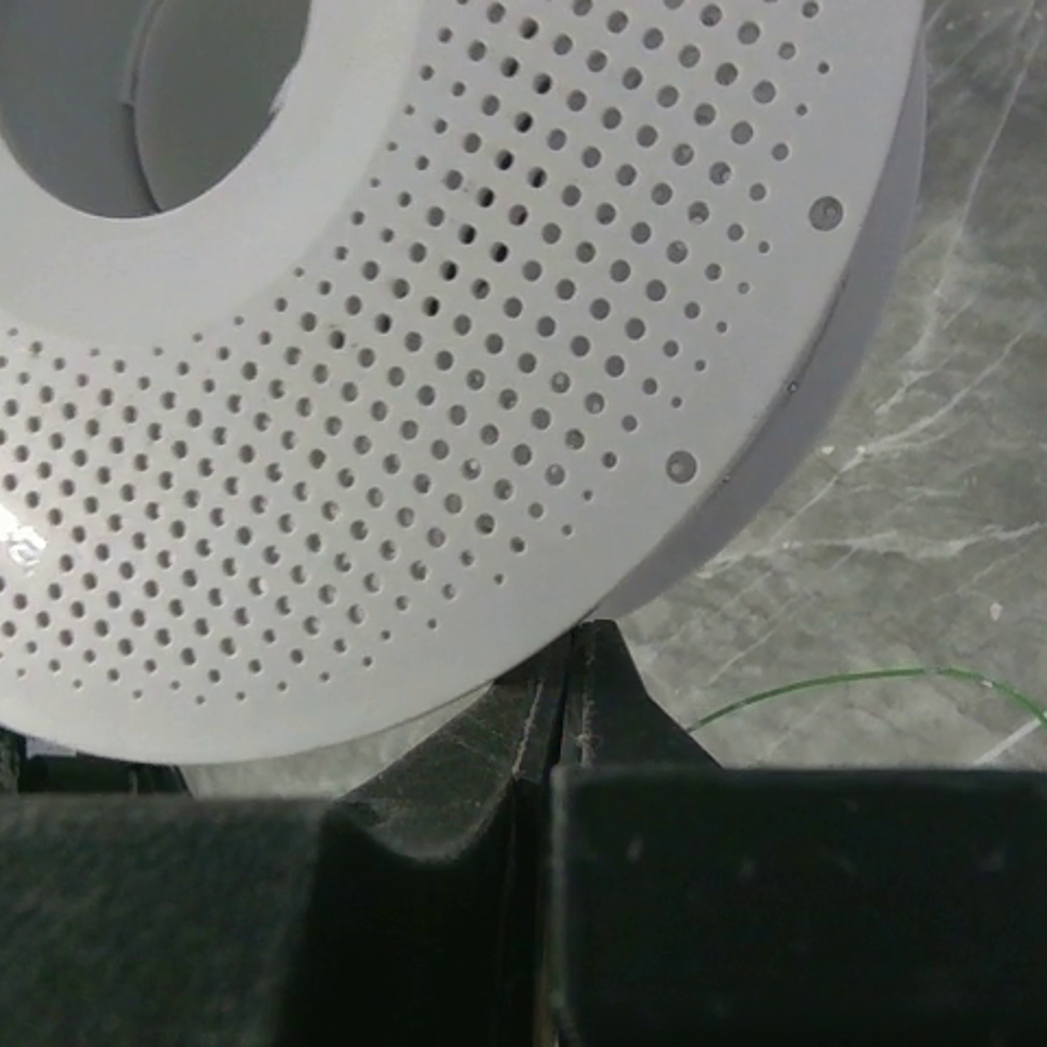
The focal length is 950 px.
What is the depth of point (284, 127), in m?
0.12
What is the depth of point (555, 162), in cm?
10.8
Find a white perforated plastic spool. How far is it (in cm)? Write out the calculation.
Location: (210, 467)
Endpoints: (297, 64), (297, 749)
Span in the image = 749 - 64 = 685 px
Actual span ≈ 8.7 cm
Distance from the camera = focal length · actual span / span in the image = 950 · 8.7 / 685 = 12.1 cm
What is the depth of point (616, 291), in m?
0.11
